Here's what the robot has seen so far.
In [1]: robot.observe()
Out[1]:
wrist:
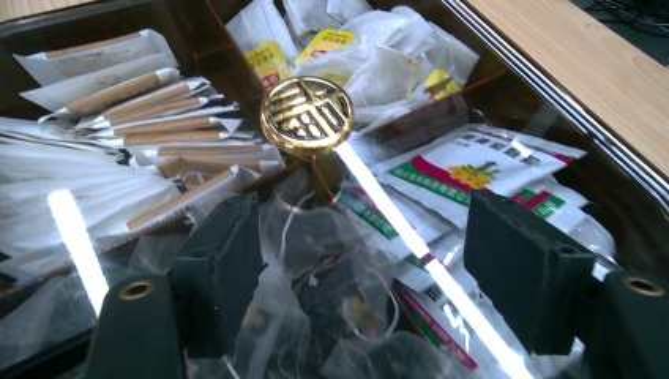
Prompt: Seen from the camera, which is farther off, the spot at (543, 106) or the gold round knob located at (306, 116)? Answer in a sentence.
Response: From the camera's viewpoint, the farther of the spot at (543, 106) and the gold round knob located at (306, 116) is the spot at (543, 106).

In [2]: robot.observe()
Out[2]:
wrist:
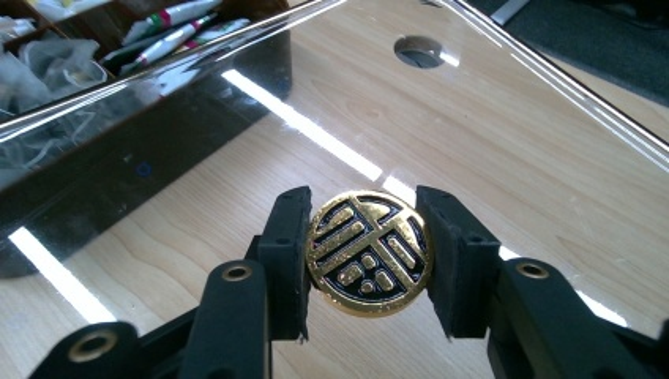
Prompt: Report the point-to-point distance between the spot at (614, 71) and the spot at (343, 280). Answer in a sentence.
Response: The estimated distance from the spot at (343, 280) to the spot at (614, 71) is 1.747 metres.

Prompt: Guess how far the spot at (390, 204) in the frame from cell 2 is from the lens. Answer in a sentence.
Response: The camera is separated from the spot at (390, 204) in the frame from cell 2 by 0.090 metres.

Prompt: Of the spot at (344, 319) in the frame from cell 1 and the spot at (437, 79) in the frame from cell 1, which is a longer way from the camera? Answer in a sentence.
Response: Comparing the spot at (344, 319) in the frame from cell 1 with the spot at (437, 79) in the frame from cell 1, the object at greater depth is the spot at (437, 79) in the frame from cell 1.

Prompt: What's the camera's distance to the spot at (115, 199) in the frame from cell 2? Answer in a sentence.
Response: The camera's distance to the spot at (115, 199) in the frame from cell 2 comes out to 0.202 metres.

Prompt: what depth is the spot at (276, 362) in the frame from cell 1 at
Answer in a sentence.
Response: Relative to the camera, the spot at (276, 362) in the frame from cell 1 sits at a depth of 0.109 metres.

